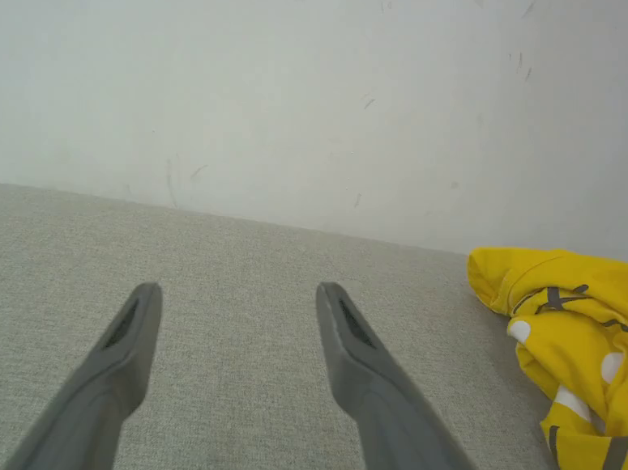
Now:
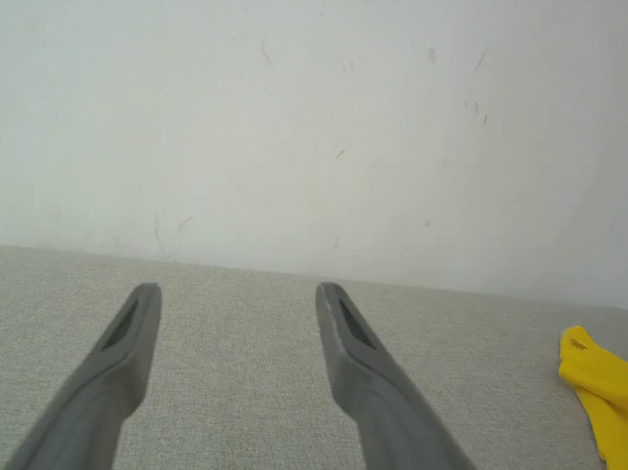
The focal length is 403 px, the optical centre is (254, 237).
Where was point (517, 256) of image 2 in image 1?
[542, 224]
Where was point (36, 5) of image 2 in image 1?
out of view
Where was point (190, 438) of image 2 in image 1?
[204, 386]
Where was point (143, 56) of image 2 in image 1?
out of view
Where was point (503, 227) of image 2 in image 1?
[532, 193]
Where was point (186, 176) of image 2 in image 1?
[202, 120]
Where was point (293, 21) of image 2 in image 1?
out of view
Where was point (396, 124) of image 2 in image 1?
[431, 74]
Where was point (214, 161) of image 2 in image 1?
[232, 104]
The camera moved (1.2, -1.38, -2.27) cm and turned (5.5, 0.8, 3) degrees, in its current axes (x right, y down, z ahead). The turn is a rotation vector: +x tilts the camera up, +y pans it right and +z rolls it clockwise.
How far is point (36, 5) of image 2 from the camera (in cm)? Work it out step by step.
In image 1: out of view, so can't triangulate
Estimated depth ≈ 45.6 cm
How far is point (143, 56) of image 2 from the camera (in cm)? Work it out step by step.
In image 1: out of view, so can't triangulate
Estimated depth ≈ 48.4 cm
